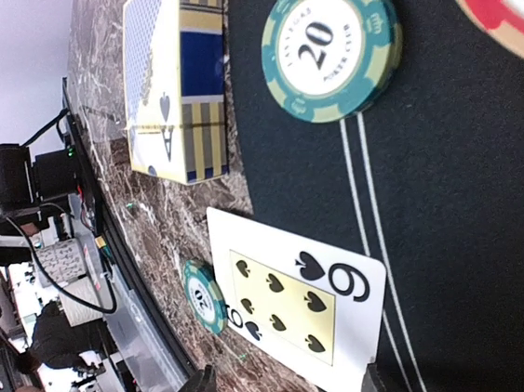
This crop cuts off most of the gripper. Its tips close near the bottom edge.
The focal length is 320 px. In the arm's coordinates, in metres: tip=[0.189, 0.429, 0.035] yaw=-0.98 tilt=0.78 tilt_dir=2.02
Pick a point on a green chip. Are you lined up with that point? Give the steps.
Green chip: at (203, 293)
Spot straight below the gripper: (328, 355)
Error right in the picture ≈ -0.078 m
Error up in the picture ≈ -0.007 m, after correcting for the viewing angle (in raw pixels, the point is above the landing spot)
Picture right, in the arm's axes = (cos(yaw), sin(yaw)) = (cos(-0.98), sin(-0.98)) = (0.557, -0.830)
Picture up, in the arm's axes = (-sin(yaw), cos(yaw)) = (0.830, 0.557)
Move = error right * picture right + error up * picture up = -0.078 * (0.557, -0.830) + (-0.007) * (0.830, 0.557) = (-0.049, 0.061) m
New position = tip + move = (0.189, 0.429) + (-0.049, 0.061) = (0.140, 0.490) m
Distance to move = sqrt((-0.049)^2 + 0.061^2) = 0.078 m
Lined up (within 0.02 m)? 0.078 >= 0.02, so no
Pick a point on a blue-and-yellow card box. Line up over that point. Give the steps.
Blue-and-yellow card box: at (174, 71)
Spot straight below the gripper: (328, 355)
Error right in the picture ≈ -0.057 m
Error up in the picture ≈ 0.098 m
Picture right, in the arm's axes = (cos(yaw), sin(yaw)) = (cos(-0.98), sin(-0.98)) = (0.557, -0.830)
Picture up, in the arm's axes = (-sin(yaw), cos(yaw)) = (0.830, 0.557)
Move = error right * picture right + error up * picture up = -0.057 * (0.557, -0.830) + 0.098 * (0.830, 0.557) = (0.050, 0.102) m
New position = tip + move = (0.189, 0.429) + (0.050, 0.102) = (0.239, 0.531) m
Distance to move = sqrt(0.050^2 + 0.102^2) = 0.114 m
Lined up before moving (within 0.02 m)? 0.114 >= 0.02, so no
